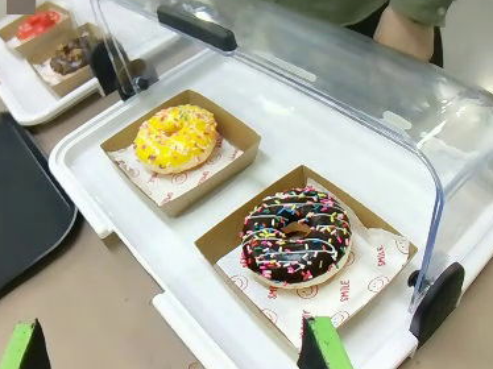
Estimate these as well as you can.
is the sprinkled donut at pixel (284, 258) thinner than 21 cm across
yes
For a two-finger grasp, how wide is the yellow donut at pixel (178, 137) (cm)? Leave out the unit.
9
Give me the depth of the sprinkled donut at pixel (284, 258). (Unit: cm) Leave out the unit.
37
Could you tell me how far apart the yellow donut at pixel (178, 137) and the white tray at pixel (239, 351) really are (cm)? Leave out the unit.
24
